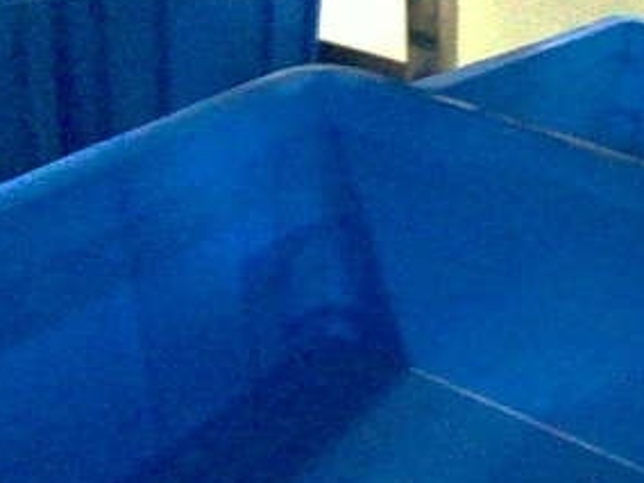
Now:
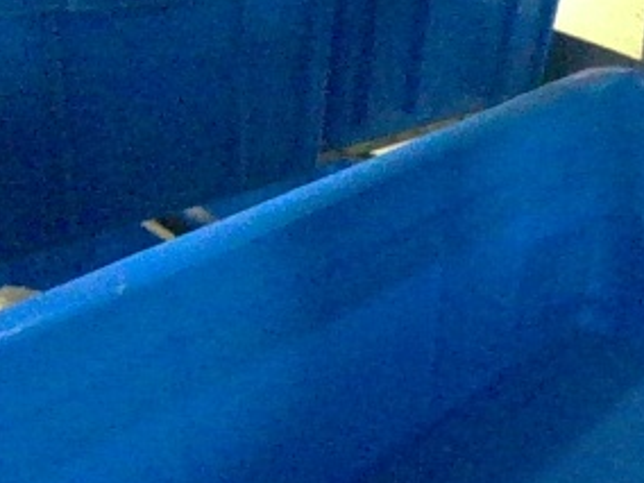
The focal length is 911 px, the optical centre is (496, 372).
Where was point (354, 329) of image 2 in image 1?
[24, 366]
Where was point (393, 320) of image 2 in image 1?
[77, 352]
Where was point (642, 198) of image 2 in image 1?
[363, 198]
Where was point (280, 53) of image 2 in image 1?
out of view
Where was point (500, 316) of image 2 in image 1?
[224, 334]
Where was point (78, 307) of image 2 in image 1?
out of view
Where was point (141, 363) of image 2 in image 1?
out of view
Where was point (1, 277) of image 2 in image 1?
out of view
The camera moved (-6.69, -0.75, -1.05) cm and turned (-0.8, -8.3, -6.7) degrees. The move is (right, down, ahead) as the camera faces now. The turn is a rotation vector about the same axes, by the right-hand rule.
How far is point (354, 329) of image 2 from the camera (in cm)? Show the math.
In image 1: (24, 366)
Lens distortion: small
Without the rotation = (24, 366) rotated by (0.8, 8.3, 6.7) degrees = (185, 310)
Disparity in x = 185 - 354 = -169 px
Pixels from centre = 185 - 496 = -311 px
Depth = (focal length × move right - pixels from centre × move ahead) / disparity = (911 × (-6.69) - (-311) × (-1.05)) / (-169) = (-6094.59 - 326.55) / (-169) = -6421.14 / (-169) = 38.0 cm
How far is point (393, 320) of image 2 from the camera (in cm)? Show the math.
In image 1: (77, 352)
Lens distortion: small
Without the rotation = (77, 352) rotated by (0.8, 8.3, 6.7) degrees = (233, 302)
Disparity in x = 233 - 393 = -160 px
Pixels from centre = 233 - 496 = -263 px
Depth = (focal length × move right - pixels from centre × move ahead) / disparity = (911 × (-6.69) - (-263) × (-1.05)) / (-160) = (-6094.59 - 276.15) / (-160) = -6370.74 / (-160) = 39.8 cm
